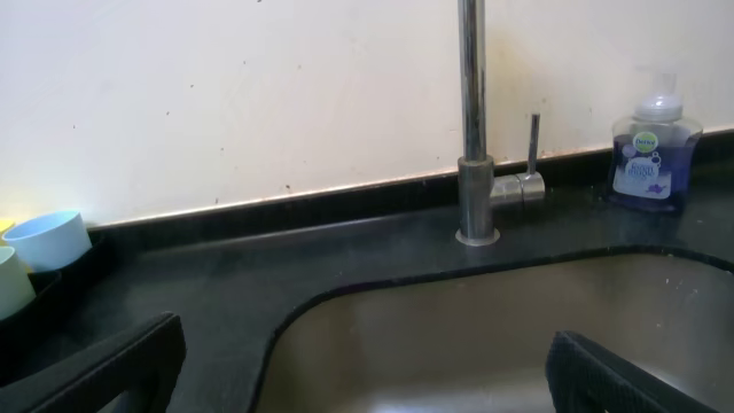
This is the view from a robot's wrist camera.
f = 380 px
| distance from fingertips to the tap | 31.7 cm |
